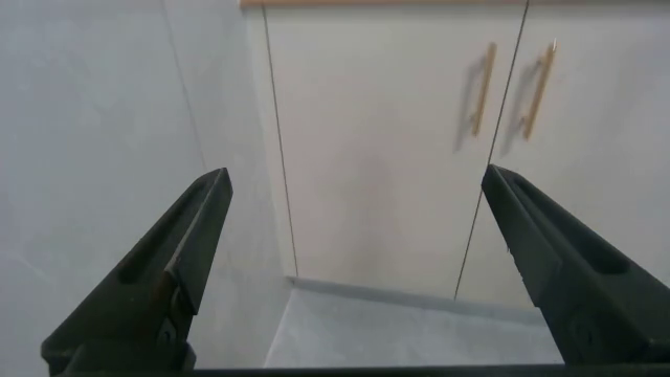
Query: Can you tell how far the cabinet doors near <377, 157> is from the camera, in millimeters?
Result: About 650 millimeters.
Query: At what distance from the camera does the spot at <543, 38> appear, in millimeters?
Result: Looks like 490 millimeters.
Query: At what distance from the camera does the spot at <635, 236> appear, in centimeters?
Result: Somewhere near 64.5 centimeters.
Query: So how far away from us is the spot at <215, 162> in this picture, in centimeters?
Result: The camera is 53.1 centimeters from the spot at <215, 162>.
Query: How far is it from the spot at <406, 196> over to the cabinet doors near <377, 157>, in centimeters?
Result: Roughly 10.5 centimeters.
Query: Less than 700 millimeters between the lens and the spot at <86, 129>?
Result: yes
